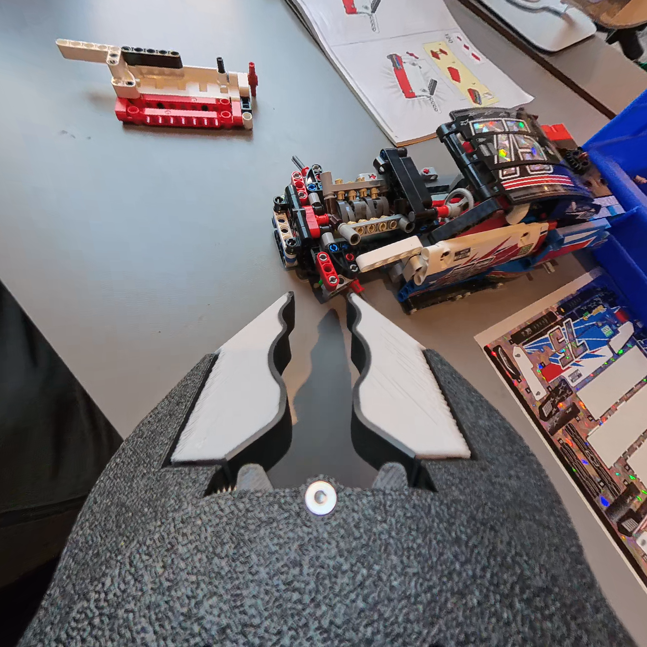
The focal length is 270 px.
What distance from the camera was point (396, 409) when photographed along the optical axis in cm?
7.4

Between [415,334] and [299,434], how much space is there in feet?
0.333

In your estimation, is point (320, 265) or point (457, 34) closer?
point (320, 265)

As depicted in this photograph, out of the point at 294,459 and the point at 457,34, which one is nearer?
the point at 294,459

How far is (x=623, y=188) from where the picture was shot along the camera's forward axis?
204 millimetres

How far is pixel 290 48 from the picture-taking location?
0.267 metres

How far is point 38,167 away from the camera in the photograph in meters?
0.180

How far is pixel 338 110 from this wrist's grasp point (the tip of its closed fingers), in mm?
208

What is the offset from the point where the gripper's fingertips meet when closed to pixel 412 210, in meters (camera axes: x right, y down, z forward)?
(0.051, -0.050, 0.001)

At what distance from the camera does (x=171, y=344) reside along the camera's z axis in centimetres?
15.9

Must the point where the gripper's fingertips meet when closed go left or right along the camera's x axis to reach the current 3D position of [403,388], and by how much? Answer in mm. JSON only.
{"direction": "right", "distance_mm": 24}

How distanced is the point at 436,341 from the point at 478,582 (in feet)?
0.528

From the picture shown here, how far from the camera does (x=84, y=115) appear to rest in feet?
0.655

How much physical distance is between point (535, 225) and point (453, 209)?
50 mm

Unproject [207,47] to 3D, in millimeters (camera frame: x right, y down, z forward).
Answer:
(-105, -250, 246)

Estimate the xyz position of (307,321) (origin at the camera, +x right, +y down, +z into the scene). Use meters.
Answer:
(-0.011, -0.001, 0.178)

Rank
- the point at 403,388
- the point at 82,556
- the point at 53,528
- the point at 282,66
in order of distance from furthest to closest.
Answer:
the point at 282,66 → the point at 53,528 → the point at 403,388 → the point at 82,556

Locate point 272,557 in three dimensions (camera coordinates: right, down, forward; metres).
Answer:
(-0.008, 0.038, 0.044)

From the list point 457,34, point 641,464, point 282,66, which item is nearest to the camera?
point 641,464

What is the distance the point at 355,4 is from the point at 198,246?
337 mm

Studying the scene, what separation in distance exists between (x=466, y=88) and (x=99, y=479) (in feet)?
1.393

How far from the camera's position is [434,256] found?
0.147 meters

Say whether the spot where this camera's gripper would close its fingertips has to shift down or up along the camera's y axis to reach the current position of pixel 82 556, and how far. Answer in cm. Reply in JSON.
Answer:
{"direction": "down", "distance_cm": 5.4}

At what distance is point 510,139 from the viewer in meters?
0.159

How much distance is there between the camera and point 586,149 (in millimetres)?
214

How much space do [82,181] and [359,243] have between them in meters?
0.191

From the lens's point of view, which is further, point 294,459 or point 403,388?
point 294,459
